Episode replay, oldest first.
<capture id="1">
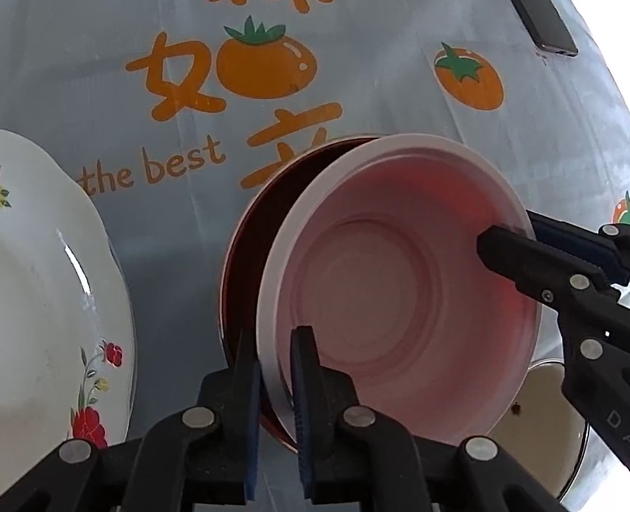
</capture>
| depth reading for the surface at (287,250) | 111 mm. |
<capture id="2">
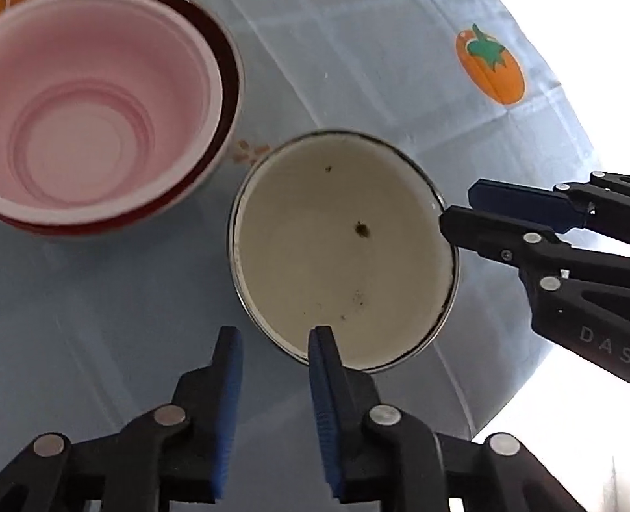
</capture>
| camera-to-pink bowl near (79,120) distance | 161 mm. |
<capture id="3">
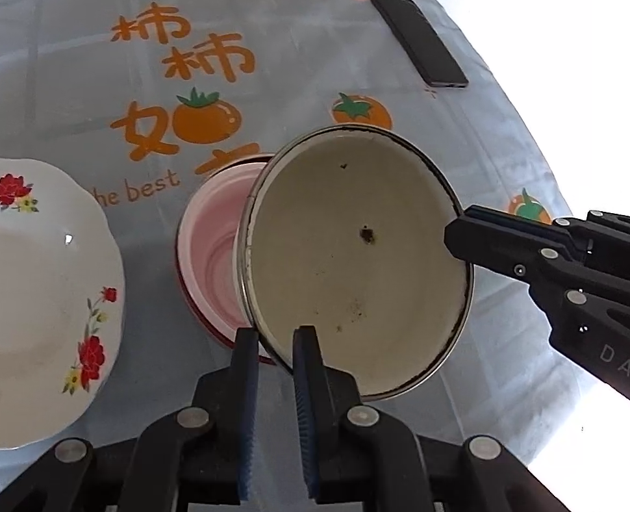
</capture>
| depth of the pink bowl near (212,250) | 237 mm. |
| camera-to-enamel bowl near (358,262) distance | 190 mm. |
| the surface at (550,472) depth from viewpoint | 317 mm. |
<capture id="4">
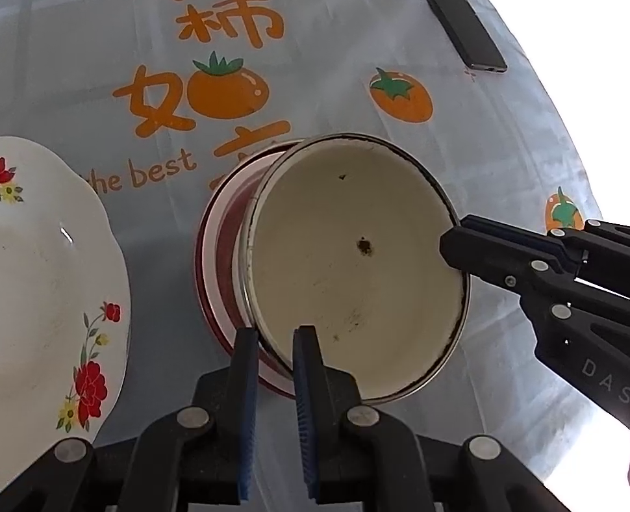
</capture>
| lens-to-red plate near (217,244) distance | 158 mm. |
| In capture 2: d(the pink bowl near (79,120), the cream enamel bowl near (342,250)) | 153 mm. |
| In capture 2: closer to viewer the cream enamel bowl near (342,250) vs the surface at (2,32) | The surface at (2,32). |
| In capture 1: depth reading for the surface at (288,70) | 208 mm. |
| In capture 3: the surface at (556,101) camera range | 1166 mm. |
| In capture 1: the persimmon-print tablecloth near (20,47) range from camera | 162 mm. |
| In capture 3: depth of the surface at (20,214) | 205 mm. |
